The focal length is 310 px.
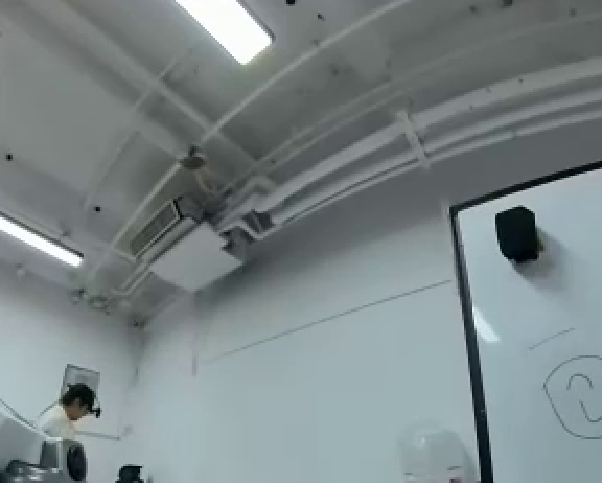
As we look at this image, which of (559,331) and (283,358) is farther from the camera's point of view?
(283,358)

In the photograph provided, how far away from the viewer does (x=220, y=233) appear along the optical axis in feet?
9.10

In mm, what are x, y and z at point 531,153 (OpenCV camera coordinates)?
(1376, -667, 1714)

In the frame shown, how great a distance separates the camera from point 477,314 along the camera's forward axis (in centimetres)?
48.6

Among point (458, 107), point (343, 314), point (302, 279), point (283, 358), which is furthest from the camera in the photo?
point (302, 279)

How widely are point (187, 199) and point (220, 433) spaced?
190.9cm

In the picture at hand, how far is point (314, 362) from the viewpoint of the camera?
198.4 centimetres

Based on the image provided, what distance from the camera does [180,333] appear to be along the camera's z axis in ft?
12.21

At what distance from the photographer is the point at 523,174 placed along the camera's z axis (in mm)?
1666

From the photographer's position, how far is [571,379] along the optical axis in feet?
1.02

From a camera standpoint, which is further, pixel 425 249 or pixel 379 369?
pixel 425 249

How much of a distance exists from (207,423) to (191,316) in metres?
1.41

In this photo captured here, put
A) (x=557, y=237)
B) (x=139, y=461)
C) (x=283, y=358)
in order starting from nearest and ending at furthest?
(x=557, y=237), (x=283, y=358), (x=139, y=461)

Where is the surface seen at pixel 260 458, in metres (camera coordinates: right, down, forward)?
(-0.379, 1.428, 1.894)

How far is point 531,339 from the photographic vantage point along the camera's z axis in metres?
0.39

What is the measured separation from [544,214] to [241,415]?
242.7 cm

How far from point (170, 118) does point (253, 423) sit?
2337 millimetres

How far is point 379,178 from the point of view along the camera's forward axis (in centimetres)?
196.2

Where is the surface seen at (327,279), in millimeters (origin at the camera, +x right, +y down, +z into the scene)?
(182, 266, 2331)

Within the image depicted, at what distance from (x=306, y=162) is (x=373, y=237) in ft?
2.53

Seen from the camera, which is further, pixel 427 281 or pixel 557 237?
pixel 427 281

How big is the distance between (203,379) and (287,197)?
6.059ft

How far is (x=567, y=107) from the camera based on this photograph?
126.5 cm
